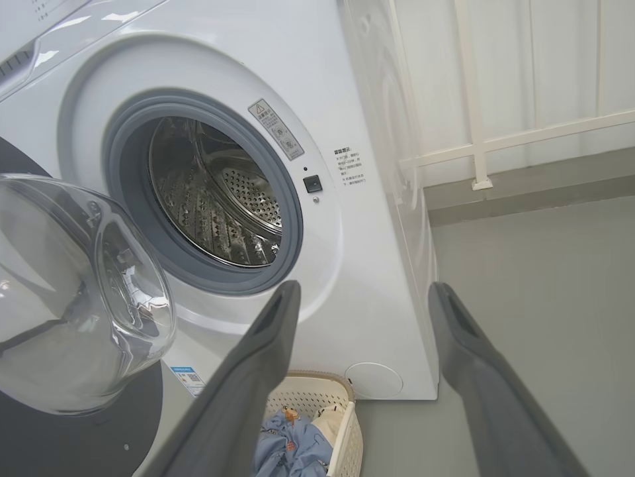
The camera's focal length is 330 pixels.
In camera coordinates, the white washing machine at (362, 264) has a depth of 469 millimeters.
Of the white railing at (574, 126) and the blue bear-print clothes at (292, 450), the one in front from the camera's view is the blue bear-print clothes.
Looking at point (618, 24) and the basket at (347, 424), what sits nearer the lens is the basket at (347, 424).
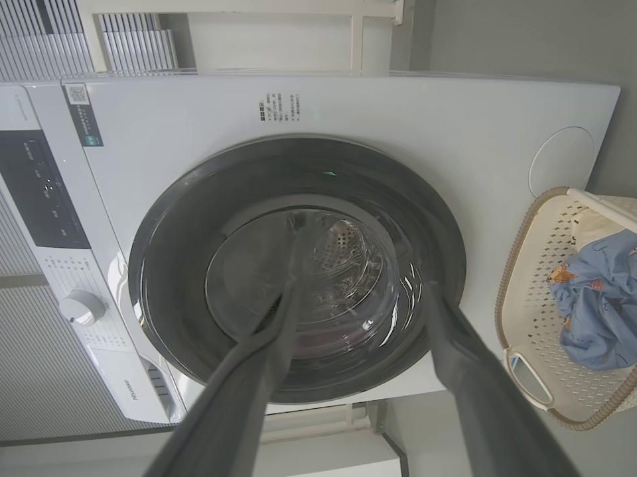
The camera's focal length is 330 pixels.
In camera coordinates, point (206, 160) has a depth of 382 millimeters.
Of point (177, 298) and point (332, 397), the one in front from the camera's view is point (177, 298).
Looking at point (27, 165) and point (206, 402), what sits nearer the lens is point (206, 402).
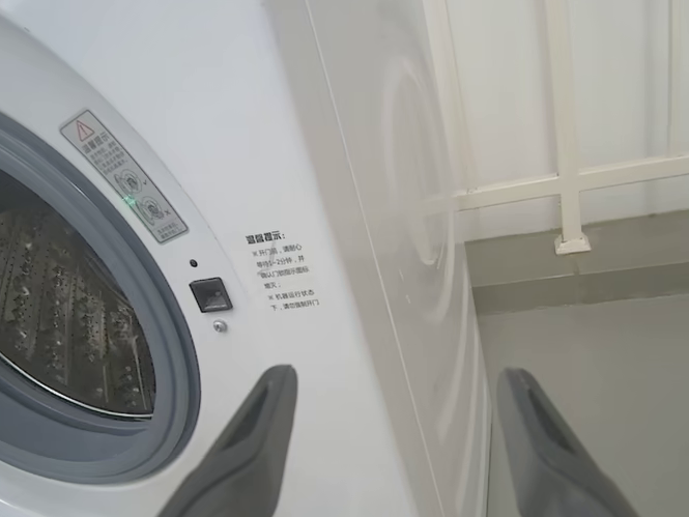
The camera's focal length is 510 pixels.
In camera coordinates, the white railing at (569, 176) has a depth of 1111 millimeters.
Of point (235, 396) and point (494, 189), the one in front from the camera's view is point (235, 396).
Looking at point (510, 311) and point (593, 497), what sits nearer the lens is point (593, 497).
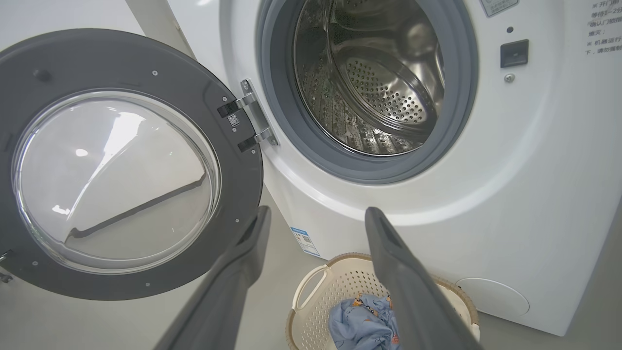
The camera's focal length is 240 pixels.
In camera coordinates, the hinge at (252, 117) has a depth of 490 millimeters.
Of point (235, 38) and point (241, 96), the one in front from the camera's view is point (235, 38).
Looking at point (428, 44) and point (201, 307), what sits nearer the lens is point (201, 307).
